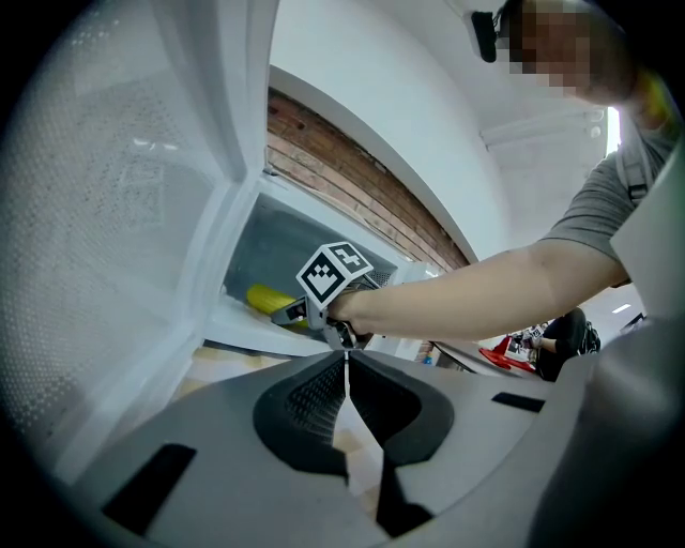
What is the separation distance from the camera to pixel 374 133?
43.9 centimetres

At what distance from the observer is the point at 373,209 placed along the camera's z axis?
0.624 metres

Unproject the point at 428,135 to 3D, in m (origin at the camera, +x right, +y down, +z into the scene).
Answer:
(0.401, -0.655, 0.575)

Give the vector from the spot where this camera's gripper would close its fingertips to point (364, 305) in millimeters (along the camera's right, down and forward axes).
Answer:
(20, -9, 109)

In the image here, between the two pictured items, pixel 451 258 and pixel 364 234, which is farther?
pixel 451 258

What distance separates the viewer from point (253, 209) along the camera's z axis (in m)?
0.188

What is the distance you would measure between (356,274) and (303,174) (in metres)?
0.442

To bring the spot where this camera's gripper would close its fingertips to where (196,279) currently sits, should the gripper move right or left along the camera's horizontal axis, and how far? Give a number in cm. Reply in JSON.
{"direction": "left", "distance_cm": 14.2}

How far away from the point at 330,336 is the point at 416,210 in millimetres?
770

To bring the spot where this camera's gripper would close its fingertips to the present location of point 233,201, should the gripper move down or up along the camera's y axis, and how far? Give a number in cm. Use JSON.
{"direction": "up", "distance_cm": 12.2}

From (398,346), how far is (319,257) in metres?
0.257

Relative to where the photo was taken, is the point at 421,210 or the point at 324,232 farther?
the point at 421,210

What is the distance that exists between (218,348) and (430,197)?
0.861 m

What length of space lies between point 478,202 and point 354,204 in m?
1.043

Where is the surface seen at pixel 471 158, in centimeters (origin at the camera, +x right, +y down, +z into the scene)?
(92.6, -83.3, 84.5)

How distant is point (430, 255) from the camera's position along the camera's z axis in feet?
2.831

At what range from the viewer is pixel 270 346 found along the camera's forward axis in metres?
0.210

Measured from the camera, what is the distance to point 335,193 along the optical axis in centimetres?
53.6

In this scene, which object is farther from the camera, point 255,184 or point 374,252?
point 374,252

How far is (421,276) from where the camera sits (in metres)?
0.321

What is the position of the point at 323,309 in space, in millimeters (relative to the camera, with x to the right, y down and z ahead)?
(-27, 50, 216)

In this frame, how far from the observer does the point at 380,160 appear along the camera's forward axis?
55.2cm

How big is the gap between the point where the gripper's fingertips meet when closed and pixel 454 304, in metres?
0.130

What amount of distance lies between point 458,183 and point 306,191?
3.196ft

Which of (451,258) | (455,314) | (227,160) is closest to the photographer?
(227,160)

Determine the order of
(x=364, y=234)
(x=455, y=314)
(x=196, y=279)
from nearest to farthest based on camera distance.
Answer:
1. (x=196, y=279)
2. (x=455, y=314)
3. (x=364, y=234)

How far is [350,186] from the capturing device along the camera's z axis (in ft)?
1.838
